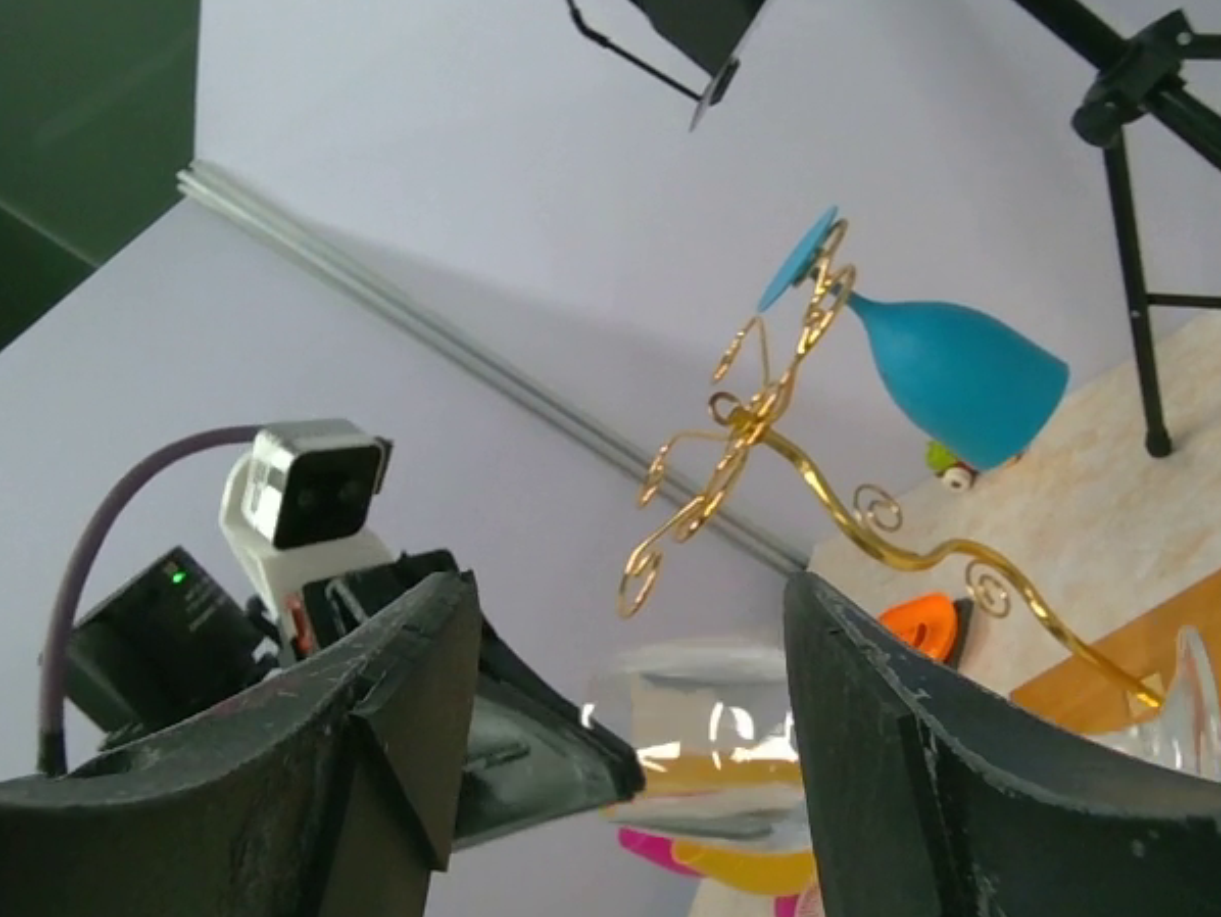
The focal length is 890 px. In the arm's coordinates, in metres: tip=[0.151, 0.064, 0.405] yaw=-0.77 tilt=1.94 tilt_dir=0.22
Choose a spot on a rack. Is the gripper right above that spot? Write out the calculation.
Rack: pixel (803, 462)
Going straight down, the gripper lands: below the image
Gap right in the image ≈ 0.019 m
Gap up in the image ≈ 0.341 m
Image right, in the arm's axes = (cos(yaw), sin(yaw)) = (cos(-0.77), sin(-0.77)) = (0.718, -0.696)
Image up, in the arm's axes = (-sin(yaw), cos(yaw)) = (0.696, 0.718)
Move = gap right × image right + gap up × image up = 0.019 × (0.718, -0.696) + 0.341 × (0.696, 0.718) = (0.251, 0.232) m
Target = tip + move = (0.151, 0.064) + (0.251, 0.232) = (0.402, 0.296) m
Length of the move = √(0.251² + 0.232²) = 0.342 m
Lined up (within 0.02 m)? 0.342 ≥ 0.02, so no
